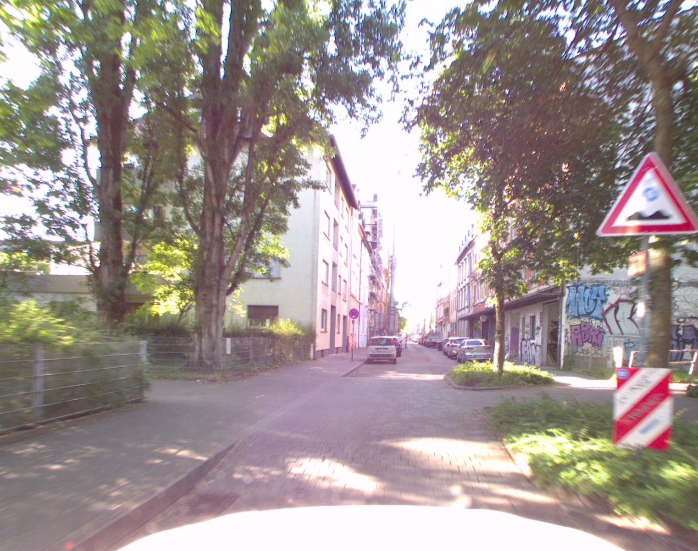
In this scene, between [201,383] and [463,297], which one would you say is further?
[463,297]

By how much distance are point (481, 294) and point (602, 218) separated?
41412 mm

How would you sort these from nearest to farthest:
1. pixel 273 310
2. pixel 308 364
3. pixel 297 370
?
pixel 297 370 < pixel 308 364 < pixel 273 310

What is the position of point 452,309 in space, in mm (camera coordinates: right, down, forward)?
(16448, 5465, 70203)

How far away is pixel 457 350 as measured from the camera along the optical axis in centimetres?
3119

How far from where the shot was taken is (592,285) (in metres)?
20.2

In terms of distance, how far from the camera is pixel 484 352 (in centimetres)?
2483

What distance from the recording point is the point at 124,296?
579 inches

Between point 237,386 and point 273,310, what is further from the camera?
point 273,310

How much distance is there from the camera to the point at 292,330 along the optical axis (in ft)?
61.2

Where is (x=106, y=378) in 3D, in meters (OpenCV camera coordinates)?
(-3.84, 1.63, 6.98)

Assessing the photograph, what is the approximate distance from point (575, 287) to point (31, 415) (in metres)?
20.6

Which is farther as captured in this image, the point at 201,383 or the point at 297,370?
the point at 297,370

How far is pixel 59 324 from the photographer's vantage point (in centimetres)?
631

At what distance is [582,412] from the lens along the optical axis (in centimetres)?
583

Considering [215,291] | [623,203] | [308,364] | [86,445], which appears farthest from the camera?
[308,364]

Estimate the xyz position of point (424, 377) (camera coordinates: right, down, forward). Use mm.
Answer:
(2662, 3576, 15256)

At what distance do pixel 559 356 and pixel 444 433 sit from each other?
54.2 ft

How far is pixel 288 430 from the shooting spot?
20.4 ft

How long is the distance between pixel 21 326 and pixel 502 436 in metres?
6.67

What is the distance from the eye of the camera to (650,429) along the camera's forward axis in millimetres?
3921

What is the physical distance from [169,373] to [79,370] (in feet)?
20.7

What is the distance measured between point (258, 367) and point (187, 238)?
5.75 meters
